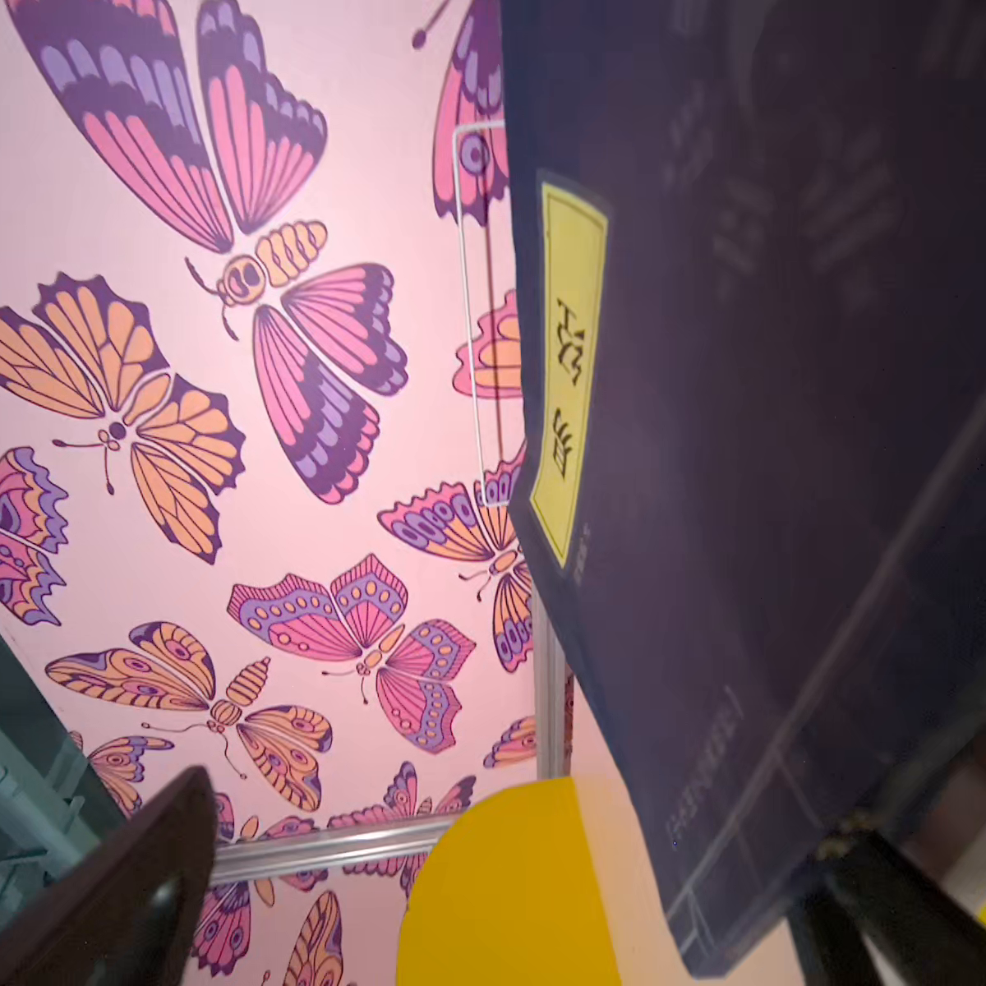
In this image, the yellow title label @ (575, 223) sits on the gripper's right.
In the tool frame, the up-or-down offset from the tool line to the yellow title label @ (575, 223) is 81 millimeters up.
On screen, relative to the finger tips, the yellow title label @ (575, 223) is higher.
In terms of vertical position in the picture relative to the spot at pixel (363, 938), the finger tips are further up.
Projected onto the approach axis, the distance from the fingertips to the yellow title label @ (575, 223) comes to 65 millimeters.
